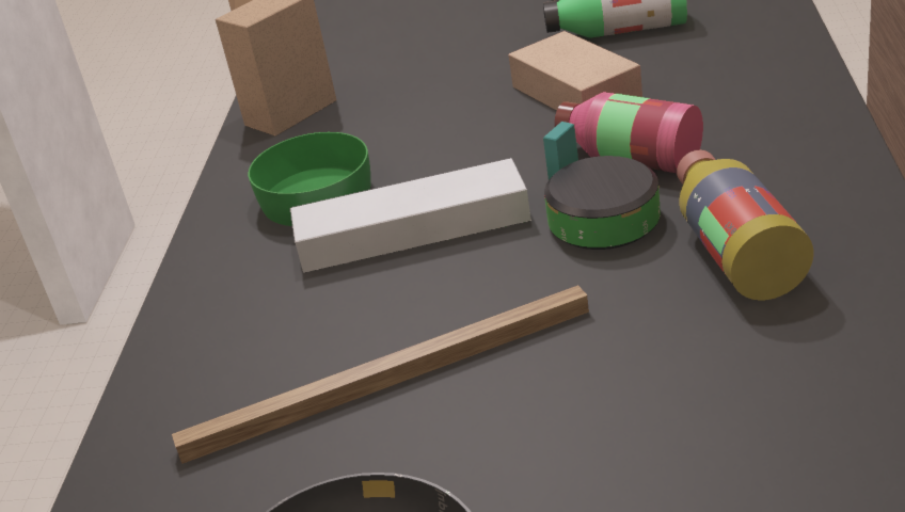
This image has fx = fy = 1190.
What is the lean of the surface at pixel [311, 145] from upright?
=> Roughly 4°
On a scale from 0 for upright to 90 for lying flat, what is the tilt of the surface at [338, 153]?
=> Roughly 8°
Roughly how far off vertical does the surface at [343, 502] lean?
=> Roughly 22°
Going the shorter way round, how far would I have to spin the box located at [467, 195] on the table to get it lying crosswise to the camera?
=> Roughly 10°
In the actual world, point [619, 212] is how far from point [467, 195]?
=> Roughly 123mm
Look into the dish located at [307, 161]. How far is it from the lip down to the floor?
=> Roughly 32mm
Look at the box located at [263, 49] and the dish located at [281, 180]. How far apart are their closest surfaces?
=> Roughly 81mm
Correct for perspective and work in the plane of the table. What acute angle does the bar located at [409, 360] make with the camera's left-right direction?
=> Roughly 22°
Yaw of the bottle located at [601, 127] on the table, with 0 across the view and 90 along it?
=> Roughly 34°
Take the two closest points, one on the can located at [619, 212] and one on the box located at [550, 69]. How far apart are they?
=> Roughly 113mm
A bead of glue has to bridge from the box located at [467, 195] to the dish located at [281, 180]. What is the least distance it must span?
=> Roughly 11mm
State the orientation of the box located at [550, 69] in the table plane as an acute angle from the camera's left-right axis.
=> Roughly 58°
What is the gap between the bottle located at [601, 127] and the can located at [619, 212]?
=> Roughly 21mm
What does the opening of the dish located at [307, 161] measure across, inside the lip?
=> Roughly 98mm
